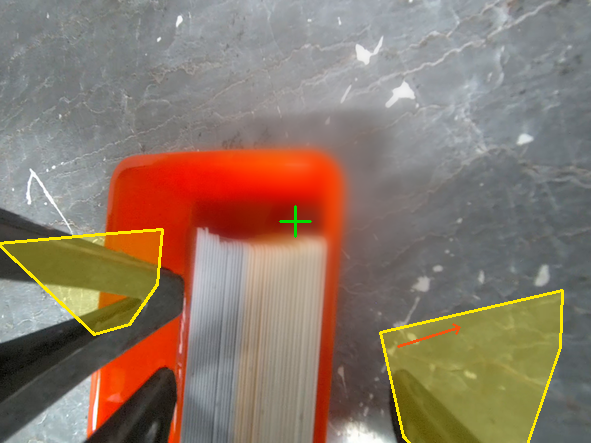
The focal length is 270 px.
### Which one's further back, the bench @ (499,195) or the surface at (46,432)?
The surface at (46,432).

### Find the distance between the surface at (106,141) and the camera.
~17.1cm.

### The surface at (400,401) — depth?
~8.6cm.

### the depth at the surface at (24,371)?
~7.2cm.

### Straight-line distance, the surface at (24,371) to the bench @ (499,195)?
~16.1cm.

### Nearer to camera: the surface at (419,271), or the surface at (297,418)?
The surface at (297,418).

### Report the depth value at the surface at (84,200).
~17.3cm.

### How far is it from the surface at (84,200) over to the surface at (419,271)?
~20.2cm.

